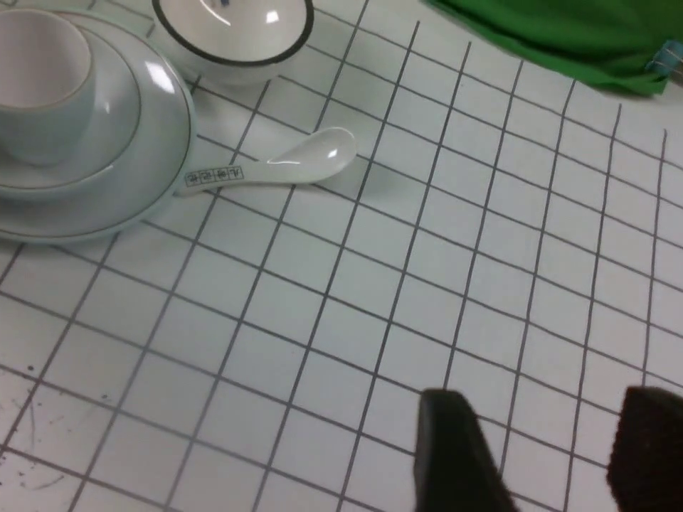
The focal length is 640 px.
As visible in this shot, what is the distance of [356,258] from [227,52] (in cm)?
18.4

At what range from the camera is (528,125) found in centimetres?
56.9

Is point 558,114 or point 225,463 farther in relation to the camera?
point 558,114

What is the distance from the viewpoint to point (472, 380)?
45.0 centimetres

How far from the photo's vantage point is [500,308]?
1.579 ft

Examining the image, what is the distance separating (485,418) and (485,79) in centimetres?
30.0

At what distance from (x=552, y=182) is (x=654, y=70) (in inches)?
6.35

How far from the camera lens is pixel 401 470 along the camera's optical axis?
1.342 feet

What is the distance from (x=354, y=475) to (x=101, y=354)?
0.567 feet

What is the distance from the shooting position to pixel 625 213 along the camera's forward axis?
555 millimetres

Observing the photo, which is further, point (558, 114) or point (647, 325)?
point (558, 114)

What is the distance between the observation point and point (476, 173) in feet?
1.74

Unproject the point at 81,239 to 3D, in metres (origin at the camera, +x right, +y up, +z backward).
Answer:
(-0.163, 0.010, -0.398)

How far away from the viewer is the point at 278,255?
0.45m

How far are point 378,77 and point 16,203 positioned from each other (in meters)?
0.30

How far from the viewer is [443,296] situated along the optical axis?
472 mm

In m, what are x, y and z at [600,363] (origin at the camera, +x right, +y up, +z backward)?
(0.189, -0.079, -0.484)

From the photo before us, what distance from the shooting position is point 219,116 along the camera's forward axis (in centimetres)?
48.6

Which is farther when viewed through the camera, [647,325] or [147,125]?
[647,325]

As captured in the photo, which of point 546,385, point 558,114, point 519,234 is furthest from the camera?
point 558,114

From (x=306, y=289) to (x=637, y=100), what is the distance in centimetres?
38.4

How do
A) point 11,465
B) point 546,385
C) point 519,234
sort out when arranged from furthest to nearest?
1. point 519,234
2. point 546,385
3. point 11,465

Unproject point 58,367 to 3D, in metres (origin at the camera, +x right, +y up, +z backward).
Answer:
(-0.169, -0.066, -0.378)
